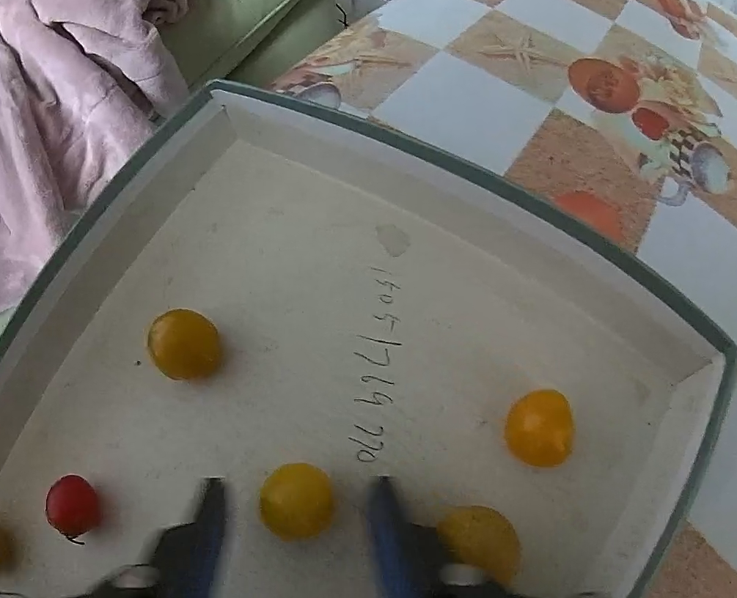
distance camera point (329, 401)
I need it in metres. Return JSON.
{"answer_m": 0.136}
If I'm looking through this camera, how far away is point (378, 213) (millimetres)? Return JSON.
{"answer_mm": 164}
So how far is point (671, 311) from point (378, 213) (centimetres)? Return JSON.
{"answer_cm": 10.6}
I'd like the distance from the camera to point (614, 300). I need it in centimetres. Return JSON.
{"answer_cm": 13.1}
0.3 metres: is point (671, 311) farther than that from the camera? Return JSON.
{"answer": false}
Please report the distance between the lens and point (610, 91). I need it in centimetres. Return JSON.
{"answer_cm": 20.0}
